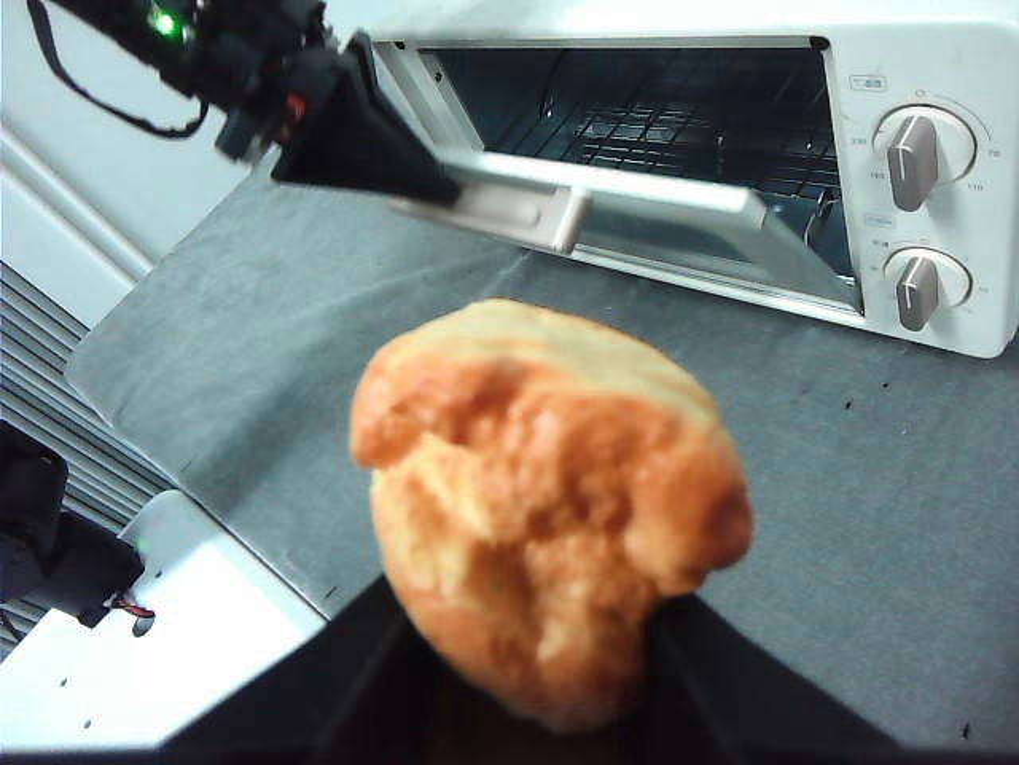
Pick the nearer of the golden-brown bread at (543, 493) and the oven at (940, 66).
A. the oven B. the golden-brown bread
B

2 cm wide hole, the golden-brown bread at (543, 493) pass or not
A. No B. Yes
A

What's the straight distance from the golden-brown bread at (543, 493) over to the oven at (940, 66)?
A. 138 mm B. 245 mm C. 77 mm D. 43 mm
B

